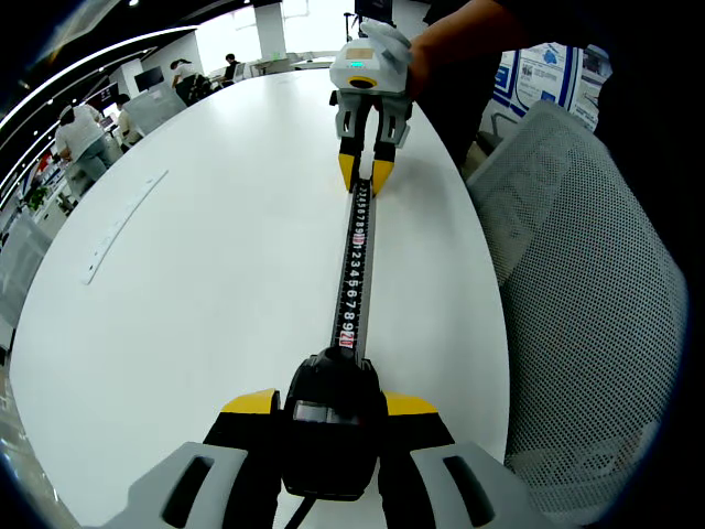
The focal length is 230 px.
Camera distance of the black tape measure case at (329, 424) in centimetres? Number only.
7.7
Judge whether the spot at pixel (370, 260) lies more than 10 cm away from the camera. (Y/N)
Y.
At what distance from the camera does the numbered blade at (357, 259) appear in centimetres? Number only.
22.4
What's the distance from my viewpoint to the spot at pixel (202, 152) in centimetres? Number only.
39.7
